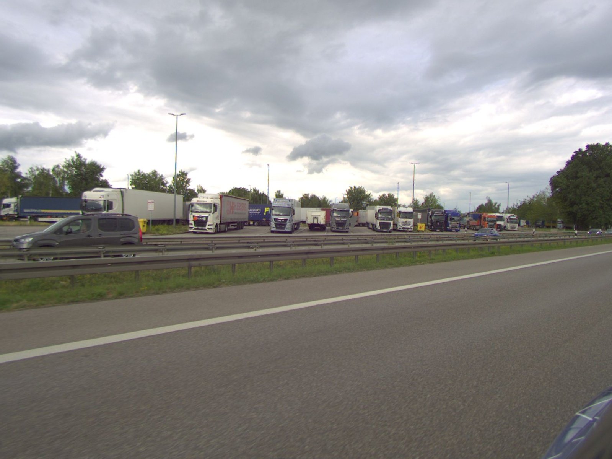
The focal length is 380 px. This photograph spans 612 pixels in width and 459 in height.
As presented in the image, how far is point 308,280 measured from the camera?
399 inches

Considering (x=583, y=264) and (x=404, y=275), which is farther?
(x=583, y=264)

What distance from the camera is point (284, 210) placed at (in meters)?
43.1

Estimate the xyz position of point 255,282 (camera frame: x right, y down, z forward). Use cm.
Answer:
(-130, 130, 968)

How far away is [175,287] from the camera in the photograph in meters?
8.44

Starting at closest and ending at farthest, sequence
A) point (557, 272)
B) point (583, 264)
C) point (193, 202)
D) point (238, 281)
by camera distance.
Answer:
point (238, 281) → point (557, 272) → point (583, 264) → point (193, 202)

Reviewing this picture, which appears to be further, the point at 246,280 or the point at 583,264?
the point at 583,264

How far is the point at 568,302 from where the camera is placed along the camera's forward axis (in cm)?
778

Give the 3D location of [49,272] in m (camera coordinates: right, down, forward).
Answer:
(-4.98, 0.80, 7.07)

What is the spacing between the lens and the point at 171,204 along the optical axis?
43695mm

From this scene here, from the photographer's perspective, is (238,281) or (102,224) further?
(102,224)

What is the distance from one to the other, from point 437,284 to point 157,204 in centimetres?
3617

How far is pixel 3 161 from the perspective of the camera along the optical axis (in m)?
67.0

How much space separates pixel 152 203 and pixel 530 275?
102ft

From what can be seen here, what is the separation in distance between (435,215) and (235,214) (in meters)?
39.7

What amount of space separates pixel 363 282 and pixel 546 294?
3.97 metres

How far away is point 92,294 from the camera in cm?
732

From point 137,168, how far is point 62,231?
233 ft

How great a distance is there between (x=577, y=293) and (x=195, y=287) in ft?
28.3

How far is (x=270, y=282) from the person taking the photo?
9686 millimetres

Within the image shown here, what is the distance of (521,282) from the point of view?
405 inches

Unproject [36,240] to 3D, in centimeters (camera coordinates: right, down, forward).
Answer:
(-950, 38, 1284)

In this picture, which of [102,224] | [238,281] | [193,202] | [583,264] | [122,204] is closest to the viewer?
[238,281]
